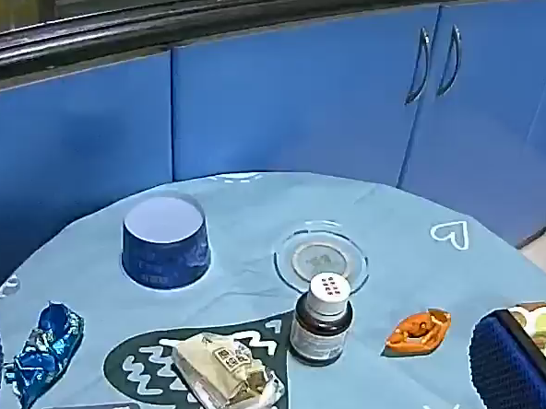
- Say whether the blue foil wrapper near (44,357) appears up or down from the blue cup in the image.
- Down
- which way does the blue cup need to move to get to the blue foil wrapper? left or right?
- Left
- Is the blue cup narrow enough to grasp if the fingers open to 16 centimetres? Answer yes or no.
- Yes
